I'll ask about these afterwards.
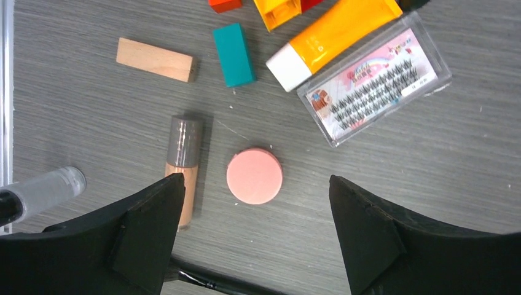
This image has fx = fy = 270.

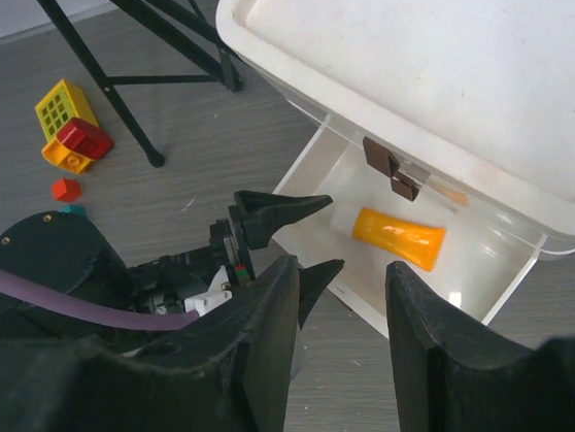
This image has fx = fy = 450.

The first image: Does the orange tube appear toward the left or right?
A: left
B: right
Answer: B
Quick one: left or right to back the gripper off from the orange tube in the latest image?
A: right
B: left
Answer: B
